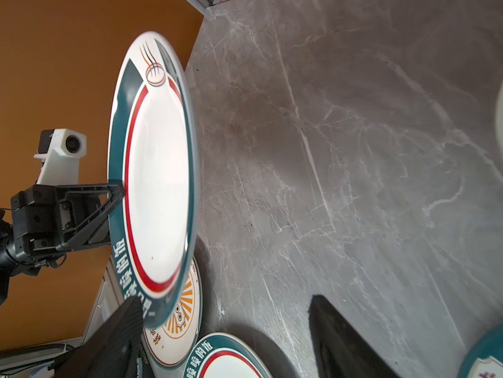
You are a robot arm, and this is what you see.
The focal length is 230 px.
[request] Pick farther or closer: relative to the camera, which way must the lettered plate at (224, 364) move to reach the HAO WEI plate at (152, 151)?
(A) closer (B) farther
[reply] (A) closer
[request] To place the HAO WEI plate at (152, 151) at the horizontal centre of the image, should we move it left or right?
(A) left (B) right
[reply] (B) right
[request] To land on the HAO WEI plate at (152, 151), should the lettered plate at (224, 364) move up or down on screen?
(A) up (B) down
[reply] (A) up
